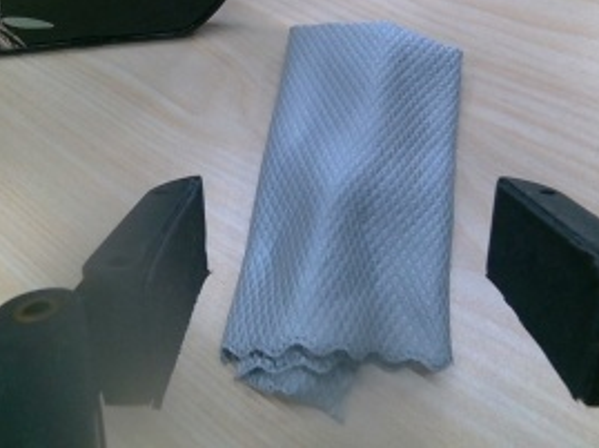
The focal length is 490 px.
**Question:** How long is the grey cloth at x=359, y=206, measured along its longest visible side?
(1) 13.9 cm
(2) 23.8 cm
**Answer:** (1)

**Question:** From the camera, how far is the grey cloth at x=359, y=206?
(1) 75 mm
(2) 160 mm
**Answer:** (2)

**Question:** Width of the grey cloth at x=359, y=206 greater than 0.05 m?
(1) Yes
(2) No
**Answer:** (1)

